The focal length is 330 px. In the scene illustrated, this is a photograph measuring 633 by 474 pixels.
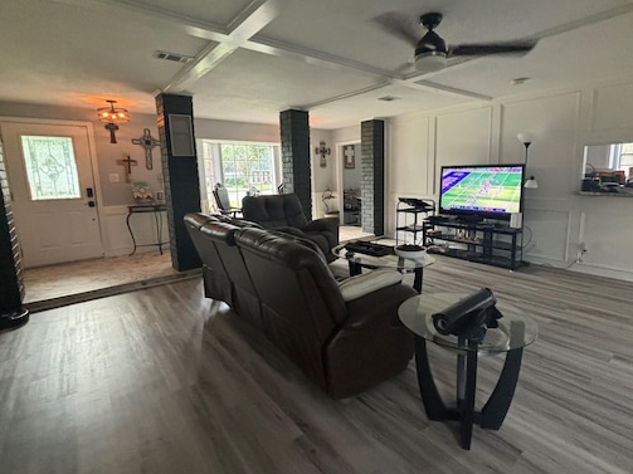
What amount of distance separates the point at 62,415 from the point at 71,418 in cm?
7

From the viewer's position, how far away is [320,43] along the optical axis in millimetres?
2634

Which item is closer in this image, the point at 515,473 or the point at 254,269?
the point at 515,473

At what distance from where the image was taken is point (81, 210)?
17.5 feet

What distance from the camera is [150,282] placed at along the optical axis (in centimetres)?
416

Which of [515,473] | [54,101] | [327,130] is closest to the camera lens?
[515,473]

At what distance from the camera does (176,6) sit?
2087mm

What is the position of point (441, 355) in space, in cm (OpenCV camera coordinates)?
(92, 85, 239)

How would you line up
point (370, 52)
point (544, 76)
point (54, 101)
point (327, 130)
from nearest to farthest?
point (370, 52)
point (544, 76)
point (54, 101)
point (327, 130)

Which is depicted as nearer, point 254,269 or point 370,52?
point 254,269

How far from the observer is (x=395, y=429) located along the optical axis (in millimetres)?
1730

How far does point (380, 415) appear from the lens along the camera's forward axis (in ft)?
6.02

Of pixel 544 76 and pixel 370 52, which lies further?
pixel 544 76

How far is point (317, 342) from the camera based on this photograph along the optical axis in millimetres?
1857

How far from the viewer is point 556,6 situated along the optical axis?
193cm

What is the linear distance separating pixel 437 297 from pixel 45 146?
574 cm

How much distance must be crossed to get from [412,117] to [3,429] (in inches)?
233

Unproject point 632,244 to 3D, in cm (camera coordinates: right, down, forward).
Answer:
(360, 8, 350)

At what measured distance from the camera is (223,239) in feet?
7.76

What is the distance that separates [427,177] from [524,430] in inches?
179

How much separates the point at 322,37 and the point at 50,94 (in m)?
3.76

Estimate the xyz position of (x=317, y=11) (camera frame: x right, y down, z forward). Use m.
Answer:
(0.02, -1.49, 2.12)

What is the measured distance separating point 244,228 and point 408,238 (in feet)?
14.5
